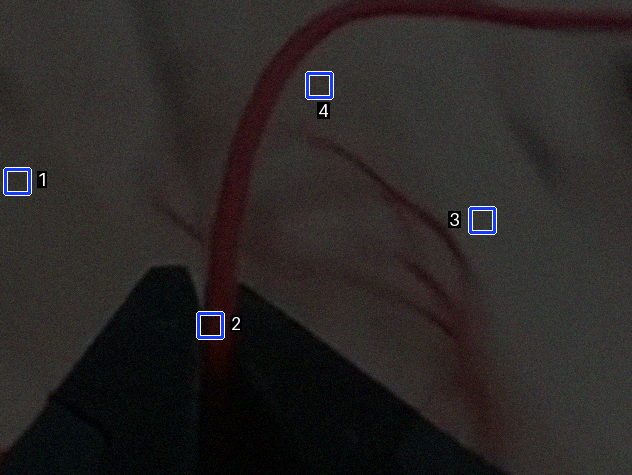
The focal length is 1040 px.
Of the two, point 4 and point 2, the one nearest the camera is point 2.
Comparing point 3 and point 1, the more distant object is point 3.
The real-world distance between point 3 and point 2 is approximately 27 cm.
